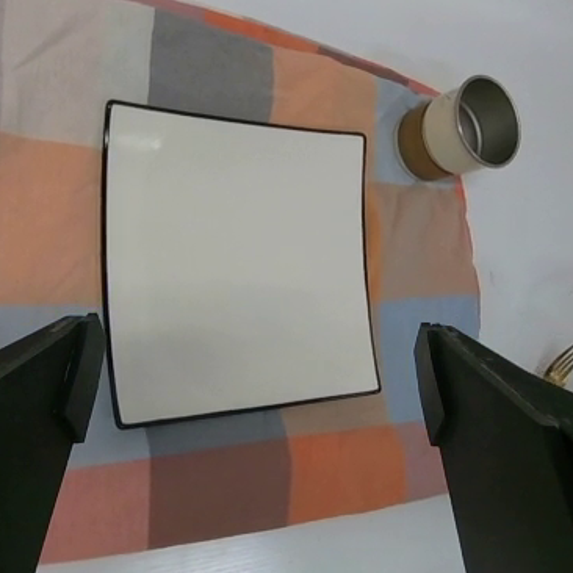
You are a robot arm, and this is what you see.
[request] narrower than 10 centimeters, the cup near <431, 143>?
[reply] yes
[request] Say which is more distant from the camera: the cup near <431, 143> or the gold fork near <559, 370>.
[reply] the gold fork
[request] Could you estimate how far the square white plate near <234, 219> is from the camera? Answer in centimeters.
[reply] about 44.9 centimeters
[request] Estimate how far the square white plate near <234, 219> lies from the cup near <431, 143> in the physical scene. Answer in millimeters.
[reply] about 187 millimeters
